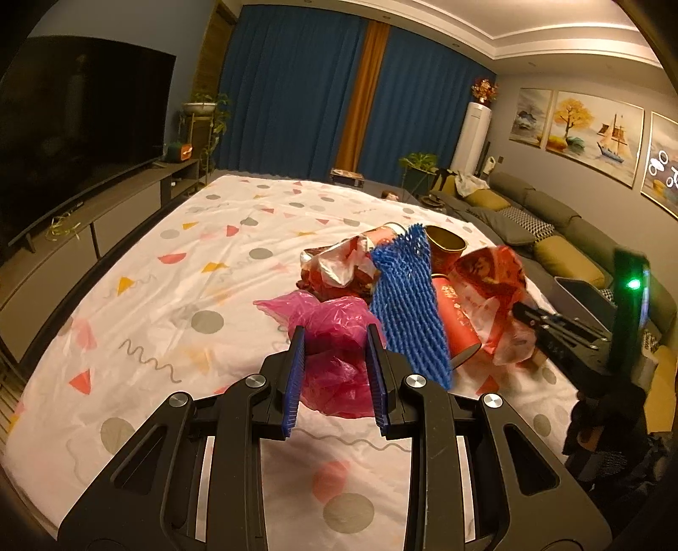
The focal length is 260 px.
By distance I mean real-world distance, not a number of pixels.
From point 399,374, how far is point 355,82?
342.3cm

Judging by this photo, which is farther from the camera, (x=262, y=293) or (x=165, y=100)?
(x=165, y=100)

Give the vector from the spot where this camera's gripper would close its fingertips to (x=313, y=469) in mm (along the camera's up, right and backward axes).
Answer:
(-95, -14, 0)

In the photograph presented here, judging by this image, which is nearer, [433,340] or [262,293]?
[433,340]

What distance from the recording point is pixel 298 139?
290.8cm

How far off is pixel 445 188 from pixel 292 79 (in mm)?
2248

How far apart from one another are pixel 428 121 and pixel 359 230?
3.28 metres

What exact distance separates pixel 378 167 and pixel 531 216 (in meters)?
2.02

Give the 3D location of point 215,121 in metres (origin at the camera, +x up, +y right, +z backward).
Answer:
(1.302, -1.058, -1.820)

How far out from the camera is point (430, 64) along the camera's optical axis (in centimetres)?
241.6

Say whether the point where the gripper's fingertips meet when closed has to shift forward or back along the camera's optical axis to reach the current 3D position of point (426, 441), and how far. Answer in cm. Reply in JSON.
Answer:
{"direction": "back", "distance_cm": 8.1}

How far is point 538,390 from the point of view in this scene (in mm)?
211

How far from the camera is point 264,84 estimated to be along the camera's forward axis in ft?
8.11

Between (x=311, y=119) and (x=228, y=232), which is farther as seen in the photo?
(x=311, y=119)

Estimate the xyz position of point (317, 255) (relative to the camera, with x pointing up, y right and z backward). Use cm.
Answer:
(1.3, -1.7, -23.5)

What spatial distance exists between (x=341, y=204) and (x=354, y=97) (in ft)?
9.49

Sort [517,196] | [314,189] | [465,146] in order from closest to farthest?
1. [314,189]
2. [517,196]
3. [465,146]

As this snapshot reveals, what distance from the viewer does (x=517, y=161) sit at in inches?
91.61

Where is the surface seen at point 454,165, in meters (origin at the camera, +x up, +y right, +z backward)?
(1.406, 1.606, -3.027)

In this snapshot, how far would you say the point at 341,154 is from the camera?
120.37 inches

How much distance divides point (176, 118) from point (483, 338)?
255.5cm

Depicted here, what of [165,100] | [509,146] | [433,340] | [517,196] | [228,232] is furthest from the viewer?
[509,146]

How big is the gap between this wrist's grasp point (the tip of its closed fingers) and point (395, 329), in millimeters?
106

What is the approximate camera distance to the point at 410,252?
26.9 cm

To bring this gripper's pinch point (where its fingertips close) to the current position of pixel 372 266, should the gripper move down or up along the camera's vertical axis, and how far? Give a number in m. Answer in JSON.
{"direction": "up", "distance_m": 0.038}

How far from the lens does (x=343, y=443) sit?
151 millimetres

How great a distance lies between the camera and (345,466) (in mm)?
136
